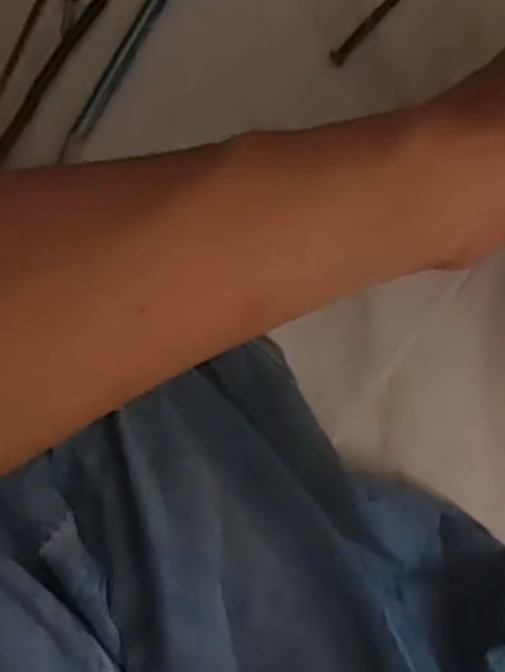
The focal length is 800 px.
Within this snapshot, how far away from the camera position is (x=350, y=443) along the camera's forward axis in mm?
378

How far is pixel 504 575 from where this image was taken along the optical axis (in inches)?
14.22

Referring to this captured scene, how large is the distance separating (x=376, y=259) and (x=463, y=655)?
0.204 m

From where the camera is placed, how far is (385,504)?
1.182 feet

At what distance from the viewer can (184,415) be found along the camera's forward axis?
0.302 meters

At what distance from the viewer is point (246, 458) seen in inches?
12.50

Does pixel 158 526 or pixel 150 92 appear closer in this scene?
pixel 158 526

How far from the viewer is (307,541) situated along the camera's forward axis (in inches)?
12.78

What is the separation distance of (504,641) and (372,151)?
0.792 feet

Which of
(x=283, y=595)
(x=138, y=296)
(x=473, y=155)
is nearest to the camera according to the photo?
(x=138, y=296)

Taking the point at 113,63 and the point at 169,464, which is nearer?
the point at 169,464

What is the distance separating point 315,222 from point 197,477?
11.0 cm

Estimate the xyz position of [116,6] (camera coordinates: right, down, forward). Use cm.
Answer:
(-6.1, -14.7, 36.8)

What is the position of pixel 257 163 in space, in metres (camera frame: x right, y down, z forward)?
(0.001, -0.046, 0.218)

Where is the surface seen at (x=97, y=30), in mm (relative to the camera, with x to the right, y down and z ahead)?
(-69, -137, 369)

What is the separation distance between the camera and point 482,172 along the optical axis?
24.0 centimetres

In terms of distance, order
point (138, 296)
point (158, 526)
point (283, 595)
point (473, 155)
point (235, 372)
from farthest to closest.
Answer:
point (235, 372) > point (283, 595) > point (158, 526) > point (473, 155) > point (138, 296)

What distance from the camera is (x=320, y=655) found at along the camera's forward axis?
313 millimetres

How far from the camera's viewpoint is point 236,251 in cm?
21.9

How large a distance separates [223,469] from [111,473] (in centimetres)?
5.2

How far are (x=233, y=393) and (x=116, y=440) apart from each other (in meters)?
0.087

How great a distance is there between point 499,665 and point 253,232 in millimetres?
243

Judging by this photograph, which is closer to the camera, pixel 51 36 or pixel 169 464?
pixel 169 464
